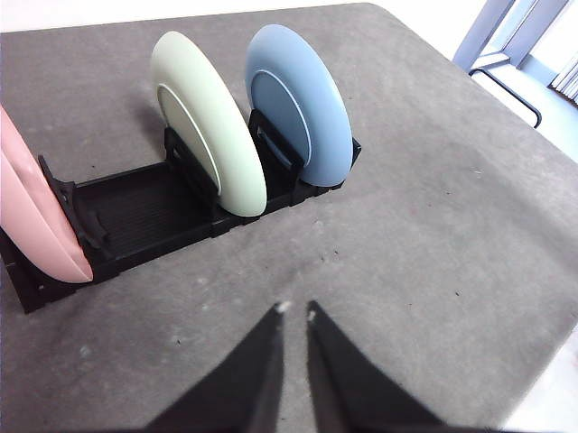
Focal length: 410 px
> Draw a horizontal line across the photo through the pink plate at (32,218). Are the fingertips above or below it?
below
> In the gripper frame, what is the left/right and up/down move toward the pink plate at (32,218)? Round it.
left: 7 inches; down: 1 inch
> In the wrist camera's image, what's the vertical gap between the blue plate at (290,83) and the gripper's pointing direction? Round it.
up: 2 inches
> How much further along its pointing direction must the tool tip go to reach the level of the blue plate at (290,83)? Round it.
13 inches
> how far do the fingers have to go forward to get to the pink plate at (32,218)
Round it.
6 inches
